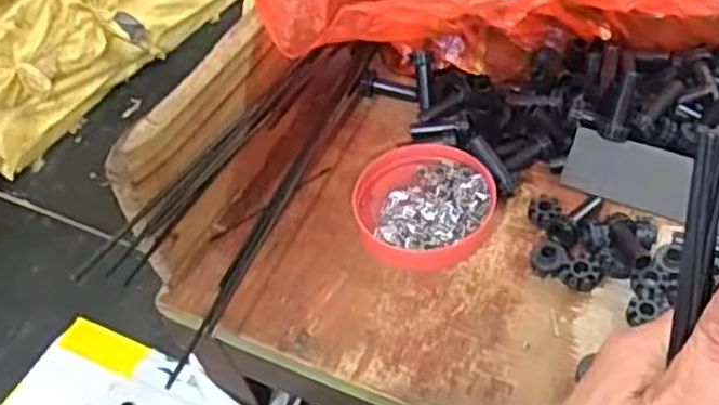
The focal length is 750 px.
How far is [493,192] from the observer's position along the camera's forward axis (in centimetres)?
42.4

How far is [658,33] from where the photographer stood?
44.5 cm

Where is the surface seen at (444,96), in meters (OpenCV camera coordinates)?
(0.056, -0.069, 0.484)

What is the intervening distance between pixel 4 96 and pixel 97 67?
203 millimetres

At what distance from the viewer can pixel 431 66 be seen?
48.7 cm

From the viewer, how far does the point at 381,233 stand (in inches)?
16.84

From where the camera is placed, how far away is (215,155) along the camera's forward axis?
42.6cm

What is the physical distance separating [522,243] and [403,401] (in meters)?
0.114

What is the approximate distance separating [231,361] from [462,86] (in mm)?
223

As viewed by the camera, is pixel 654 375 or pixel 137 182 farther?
pixel 137 182

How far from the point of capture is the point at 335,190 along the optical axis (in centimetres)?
45.8

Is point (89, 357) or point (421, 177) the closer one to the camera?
point (421, 177)

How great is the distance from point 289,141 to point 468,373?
208mm

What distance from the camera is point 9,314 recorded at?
4.597 feet

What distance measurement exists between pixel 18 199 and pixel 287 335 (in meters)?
1.372

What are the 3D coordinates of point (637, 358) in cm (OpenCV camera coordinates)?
(9.4, 5.3, 24.6)

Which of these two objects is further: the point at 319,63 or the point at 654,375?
the point at 319,63

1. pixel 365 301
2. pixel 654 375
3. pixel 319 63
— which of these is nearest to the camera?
pixel 654 375

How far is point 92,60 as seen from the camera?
5.324 feet

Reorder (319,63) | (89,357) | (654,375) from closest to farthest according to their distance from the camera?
(654,375) → (319,63) → (89,357)

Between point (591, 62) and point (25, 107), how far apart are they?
1.367 metres

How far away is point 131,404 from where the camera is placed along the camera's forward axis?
49.43 inches

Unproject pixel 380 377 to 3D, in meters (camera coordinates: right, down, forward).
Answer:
(0.011, 0.087, 0.371)
